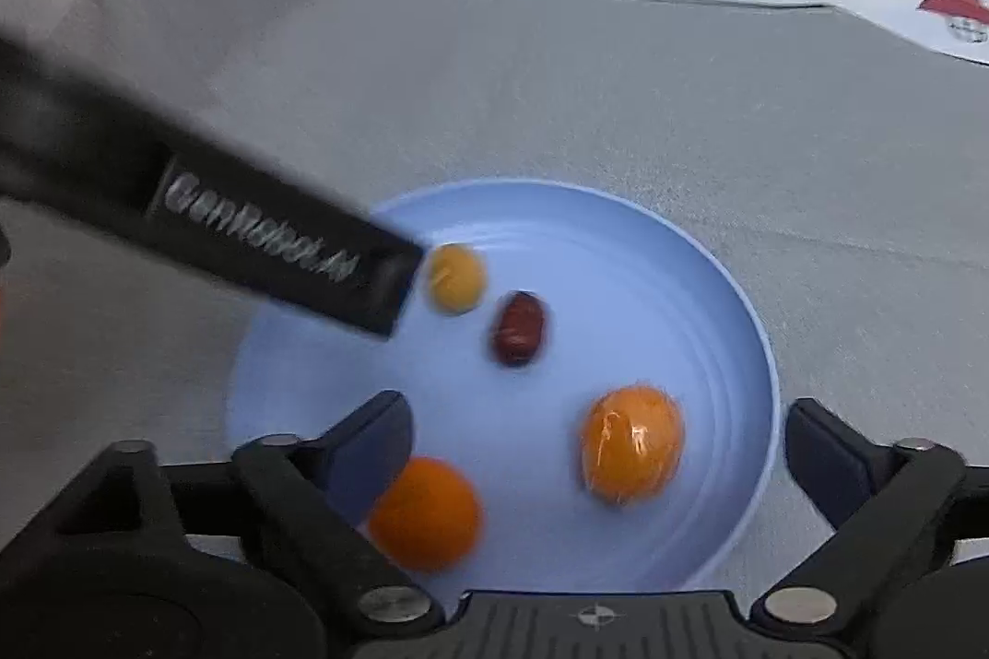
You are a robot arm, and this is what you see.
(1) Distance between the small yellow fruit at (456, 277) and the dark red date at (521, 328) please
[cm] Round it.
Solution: 4 cm.
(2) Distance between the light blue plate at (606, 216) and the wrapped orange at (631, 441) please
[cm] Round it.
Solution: 11 cm.
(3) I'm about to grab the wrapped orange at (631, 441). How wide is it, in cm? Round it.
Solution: 4 cm.
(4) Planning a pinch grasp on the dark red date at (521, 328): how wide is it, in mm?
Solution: 21 mm.
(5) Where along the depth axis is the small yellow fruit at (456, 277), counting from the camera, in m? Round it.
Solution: 0.27 m.
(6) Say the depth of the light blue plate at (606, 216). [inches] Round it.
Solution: 12 in.
